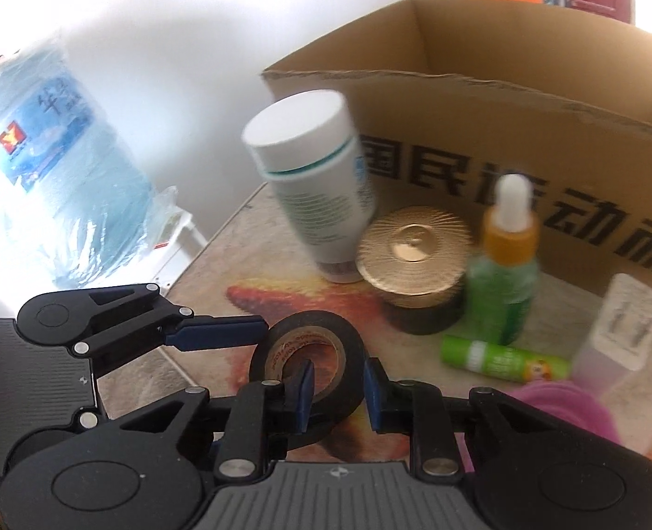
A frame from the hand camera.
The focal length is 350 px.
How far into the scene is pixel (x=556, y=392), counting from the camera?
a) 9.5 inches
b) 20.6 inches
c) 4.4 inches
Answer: c
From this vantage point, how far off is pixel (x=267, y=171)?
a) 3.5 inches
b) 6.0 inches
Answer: b
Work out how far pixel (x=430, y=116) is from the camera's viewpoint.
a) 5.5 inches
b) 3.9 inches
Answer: a
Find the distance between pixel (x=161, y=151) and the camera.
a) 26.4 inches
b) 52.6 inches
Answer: a
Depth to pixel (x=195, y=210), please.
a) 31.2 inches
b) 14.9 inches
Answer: a
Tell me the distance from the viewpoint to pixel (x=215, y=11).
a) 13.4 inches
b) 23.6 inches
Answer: b
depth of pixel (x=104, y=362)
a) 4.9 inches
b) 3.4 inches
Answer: a
